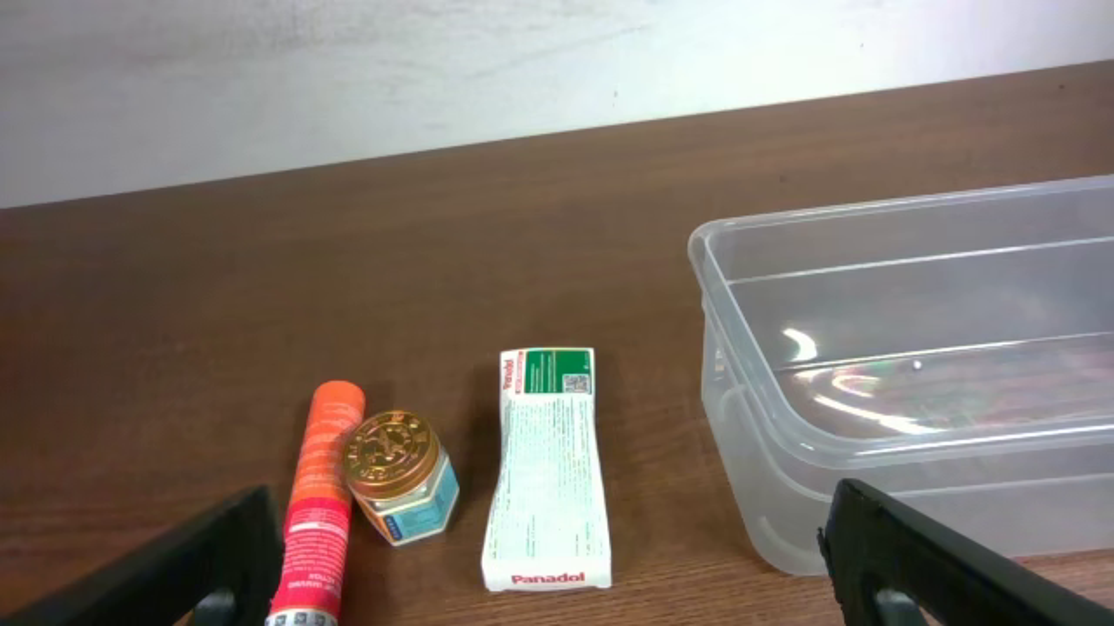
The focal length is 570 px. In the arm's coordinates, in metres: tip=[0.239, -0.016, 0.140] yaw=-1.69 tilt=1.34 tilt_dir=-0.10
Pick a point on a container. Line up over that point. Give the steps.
Container: pixel (401, 477)
Going straight down, the gripper lands: below the picture
Error right in the picture ≈ -0.074 m
Error up in the picture ≈ 0.085 m
Picture right, in the arm's axes = (cos(yaw), sin(yaw)) = (cos(-1.69), sin(-1.69)) = (-0.119, -0.993)
Picture up, in the arm's axes = (-sin(yaw), cos(yaw)) = (0.993, -0.119)
Move = error right × picture right + error up × picture up = -0.074 × (-0.119, -0.993) + 0.085 × (0.993, -0.119) = (0.093, 0.063) m
Goal = tip + move = (0.239, -0.016) + (0.093, 0.063) = (0.332, 0.047) m
Distance to move = √(0.093² + 0.063²) = 0.112 m
Lined up to begin with (within 0.02 m)? 0.112 ≥ 0.02, so no
